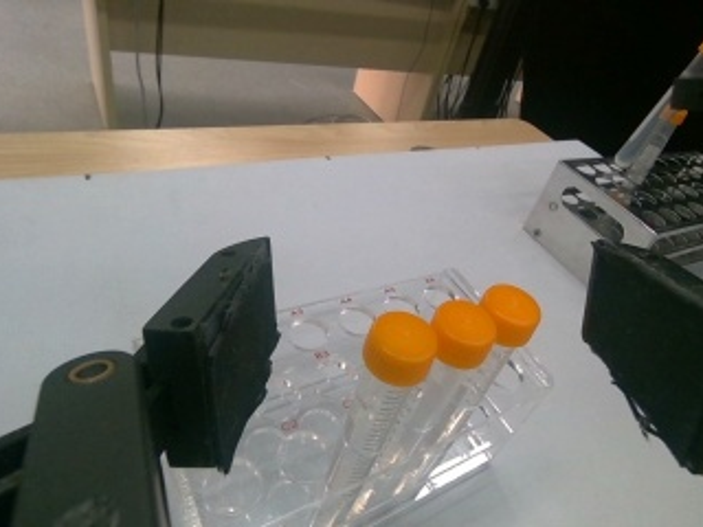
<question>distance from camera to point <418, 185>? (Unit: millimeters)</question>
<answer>452 mm</answer>
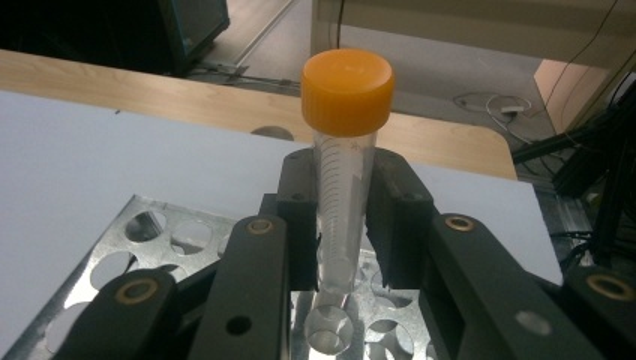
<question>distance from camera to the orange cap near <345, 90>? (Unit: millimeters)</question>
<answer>57 mm</answer>
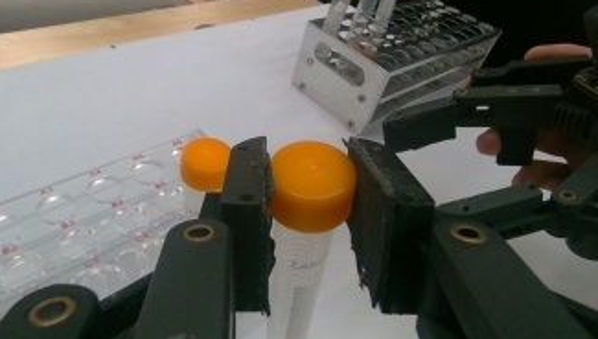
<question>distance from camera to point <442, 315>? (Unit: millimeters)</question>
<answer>76 mm</answer>
